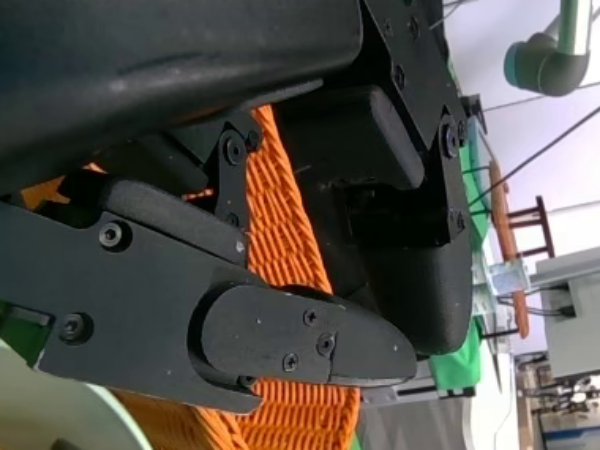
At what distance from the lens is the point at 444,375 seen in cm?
97.9

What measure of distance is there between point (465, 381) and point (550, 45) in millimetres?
834

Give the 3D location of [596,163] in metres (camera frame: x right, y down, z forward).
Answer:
(0.932, -0.195, 1.855)

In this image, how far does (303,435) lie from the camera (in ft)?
1.38

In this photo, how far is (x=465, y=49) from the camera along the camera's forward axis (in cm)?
177.3

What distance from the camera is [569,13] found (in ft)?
4.18

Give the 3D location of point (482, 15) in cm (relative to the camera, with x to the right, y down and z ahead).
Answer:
(51.9, -59.9, 171.6)

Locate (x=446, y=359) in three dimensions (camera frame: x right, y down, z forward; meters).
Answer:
(0.233, 0.214, 0.966)

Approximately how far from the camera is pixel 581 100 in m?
1.78

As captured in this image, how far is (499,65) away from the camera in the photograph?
177.3 centimetres

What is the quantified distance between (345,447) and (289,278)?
0.399 feet

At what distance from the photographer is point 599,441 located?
13.797 feet

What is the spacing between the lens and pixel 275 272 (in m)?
0.44

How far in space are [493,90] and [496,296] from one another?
1.01 metres

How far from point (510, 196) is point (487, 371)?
0.85 meters

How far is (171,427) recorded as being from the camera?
307 millimetres
